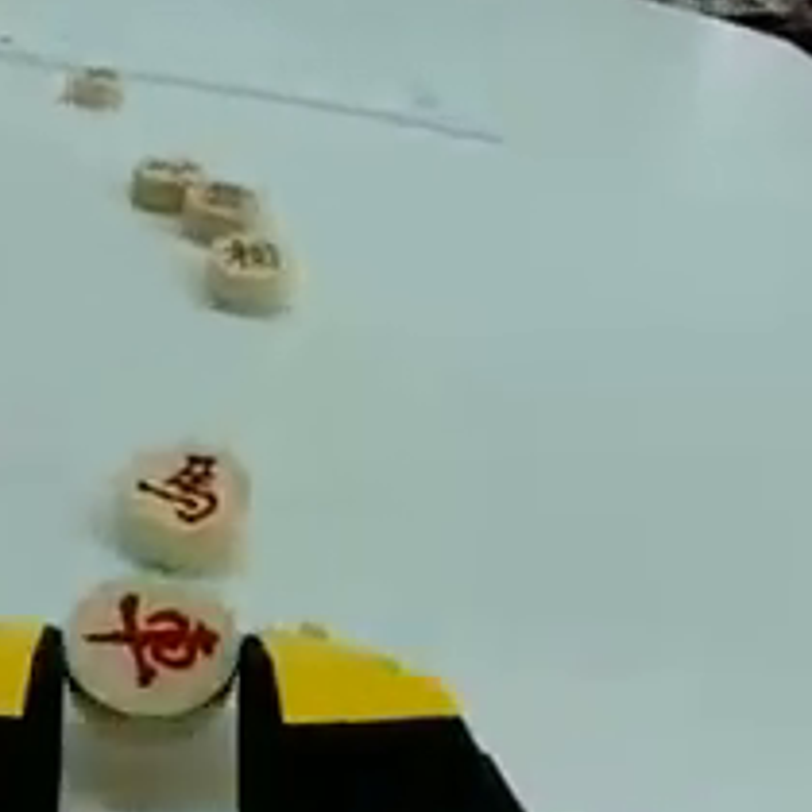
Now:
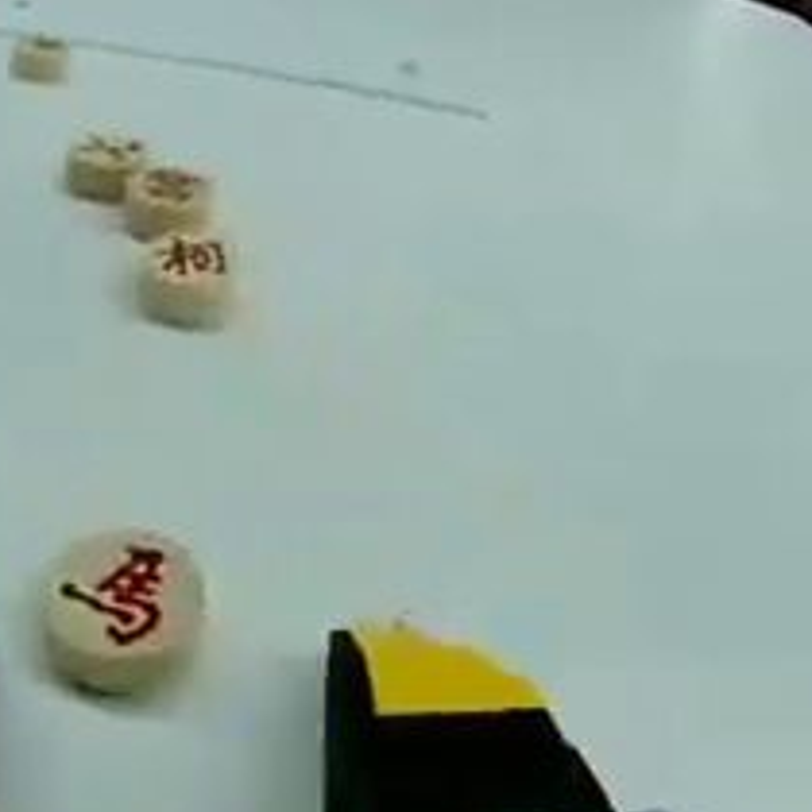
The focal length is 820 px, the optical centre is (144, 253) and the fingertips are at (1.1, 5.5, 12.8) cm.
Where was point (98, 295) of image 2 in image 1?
[168, 287]
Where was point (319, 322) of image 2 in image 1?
[361, 311]
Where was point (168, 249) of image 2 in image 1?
[228, 248]
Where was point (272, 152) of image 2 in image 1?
[312, 170]
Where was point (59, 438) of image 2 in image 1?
[152, 402]
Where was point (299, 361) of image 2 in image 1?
[347, 341]
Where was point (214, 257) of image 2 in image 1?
[269, 255]
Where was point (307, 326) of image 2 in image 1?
[351, 314]
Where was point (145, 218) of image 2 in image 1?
[204, 224]
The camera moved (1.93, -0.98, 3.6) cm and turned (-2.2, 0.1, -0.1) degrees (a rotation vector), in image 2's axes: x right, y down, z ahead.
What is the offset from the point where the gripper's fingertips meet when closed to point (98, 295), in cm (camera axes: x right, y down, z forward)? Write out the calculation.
Match in image 1: (168, 287)
Lens distortion: small
Without the rotation = (168, 287) rotated by (2.2, -0.1, 0.1) degrees = (167, 256)
Disparity in x = 167 - 98 = 69 px
Pixels from centre = 167 - 144 = 23 px
Depth = (focal length · move right - pixels from centre · move ahead) / disparity = (820 · 1.93 - 23 · 3.6) / 69 = (1582.6 - 82.8) / 69 = 1499.8 / 69 = 21.7 cm
Right of the camera = (x - centre x) · depth / focal length = (98 - 144) · 21.7 / 820 = -1.2 cm
Down from the camera = (y - centre y) · depth / focal length = (295 - 253) · 21.7 / 820 = 1.1 cm
From the fingertips = (right, down, depth) - fingertips = (-1.2, 1.1, 21.7) - (1.1, 5.5, 12.8) = (-2.3, -4.4, 8.9) cm
Between the fingers? no
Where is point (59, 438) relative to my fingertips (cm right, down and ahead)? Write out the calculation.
Match in image 1: (152, 402)
Lens distortion: small
Without the rotation = (152, 402) rotated by (2.2, -0.1, 0.1) degrees = (150, 370)
Disparity in x = 150 - 59 = 91 px
Pixels from centre = 150 - 144 = 6 px
Depth = (focal length · move right - pixels from centre · move ahead) / disparity = (820 · 1.93 - 6 · 3.6) / 91 = (1582.6 - 21.6) / 91 = 1561 / 91 = 17.2 cm
Right of the camera = (x - centre x) · depth / focal length = (59 - 144) · 17.2 / 820 = -1.8 cm
Down from the camera = (y - centre y) · depth / focal length = (438 - 253) · 17.2 / 820 = 3.9 cm
From the fingertips = (right, down, depth) - fingertips = (-1.8, 3.9, 17.2) - (1.1, 5.5, 12.8) = (-2.9, -1.6, 4.4) cm
Between the fingers? no
